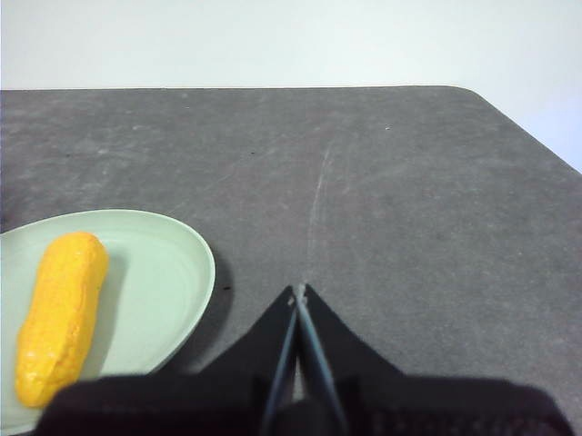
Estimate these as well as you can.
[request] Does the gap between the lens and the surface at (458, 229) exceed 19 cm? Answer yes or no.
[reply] Yes.
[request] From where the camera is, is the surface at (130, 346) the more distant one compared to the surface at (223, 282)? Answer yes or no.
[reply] No.
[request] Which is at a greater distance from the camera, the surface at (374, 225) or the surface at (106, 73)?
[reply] The surface at (106, 73).
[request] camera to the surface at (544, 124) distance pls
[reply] 76.7 cm.
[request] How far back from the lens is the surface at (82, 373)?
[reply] 24.1 cm.
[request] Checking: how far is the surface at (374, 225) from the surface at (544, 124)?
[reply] 58.0 cm.
